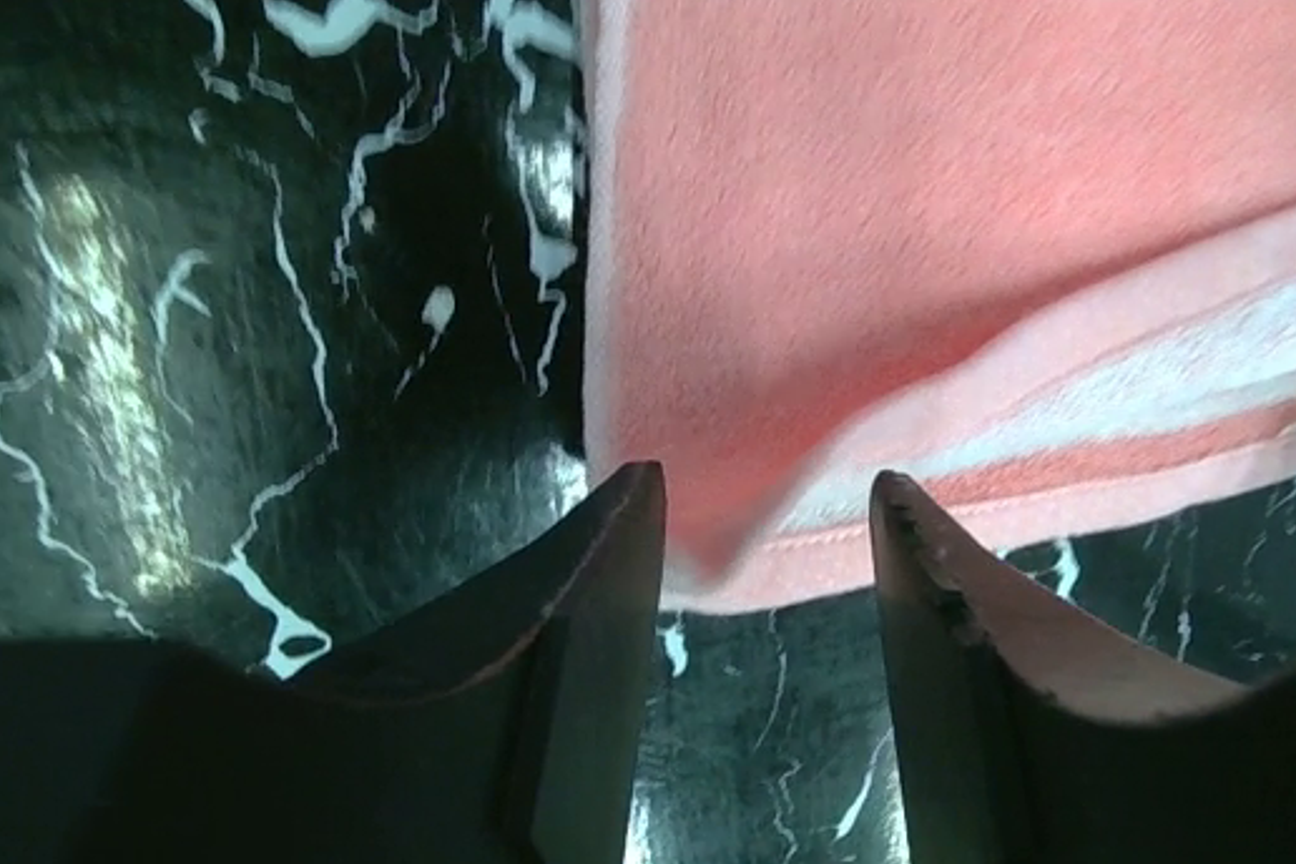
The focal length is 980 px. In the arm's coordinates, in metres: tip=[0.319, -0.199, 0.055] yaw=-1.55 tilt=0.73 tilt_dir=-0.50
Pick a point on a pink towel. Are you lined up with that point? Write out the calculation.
Pink towel: at (1068, 114)
Where the gripper would land if lowered straight down: (687, 429)
Offset right in the image ~ 0.078 m
Offset up in the image ~ 0.058 m
Image right, in the arm's axes = (cos(yaw), sin(yaw)) = (cos(-1.55), sin(-1.55)) = (0.021, -1.000)
Image up, in the arm's axes = (-sin(yaw), cos(yaw)) = (1.000, 0.021)
Move = offset right * image right + offset up * image up = 0.078 * (0.021, -1.000) + 0.058 * (1.000, 0.021) = (0.060, -0.077) m
New position = tip + move = (0.319, -0.199) + (0.060, -0.077) = (0.379, -0.276) m
Distance to move = sqrt(0.060**2 + (-0.077)**2) = 0.098 m
Lined up (within 0.02 m)? 0.098 >= 0.02, so no
